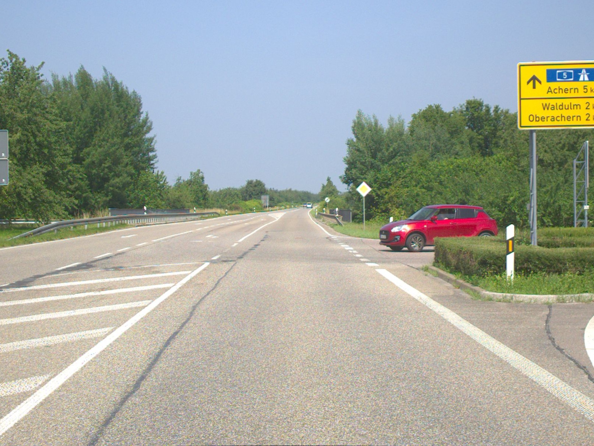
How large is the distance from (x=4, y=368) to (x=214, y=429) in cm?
370

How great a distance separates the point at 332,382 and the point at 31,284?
13.7m

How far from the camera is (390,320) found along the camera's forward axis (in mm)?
16567

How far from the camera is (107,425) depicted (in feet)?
28.6

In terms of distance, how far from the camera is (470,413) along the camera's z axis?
30.7ft

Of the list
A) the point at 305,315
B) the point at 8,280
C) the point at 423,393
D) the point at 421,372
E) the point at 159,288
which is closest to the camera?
the point at 423,393

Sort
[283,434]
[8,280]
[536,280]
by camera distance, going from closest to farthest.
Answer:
[283,434] < [536,280] < [8,280]

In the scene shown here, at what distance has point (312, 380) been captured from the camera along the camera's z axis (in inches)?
433

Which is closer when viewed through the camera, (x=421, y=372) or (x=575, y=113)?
(x=421, y=372)

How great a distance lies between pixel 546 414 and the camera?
935cm

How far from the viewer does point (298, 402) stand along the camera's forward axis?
9.78 metres

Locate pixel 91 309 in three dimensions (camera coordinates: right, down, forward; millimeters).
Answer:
(-2896, 1217, 17910)

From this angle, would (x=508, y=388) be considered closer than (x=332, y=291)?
Yes

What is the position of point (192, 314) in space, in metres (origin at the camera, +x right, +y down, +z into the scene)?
(-1.43, 1.24, 17.35)

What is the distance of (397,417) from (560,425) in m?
1.15

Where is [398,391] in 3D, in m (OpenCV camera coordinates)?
(0.83, 1.36, 10.33)

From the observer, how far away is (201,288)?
73.9ft

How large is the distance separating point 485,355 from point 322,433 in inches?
191

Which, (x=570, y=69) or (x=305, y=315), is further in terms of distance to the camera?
(x=570, y=69)

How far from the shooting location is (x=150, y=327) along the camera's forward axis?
1548 centimetres

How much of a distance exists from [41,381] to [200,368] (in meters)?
1.59

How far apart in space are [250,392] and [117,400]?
1.10 m

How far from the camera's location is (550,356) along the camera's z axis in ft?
42.0
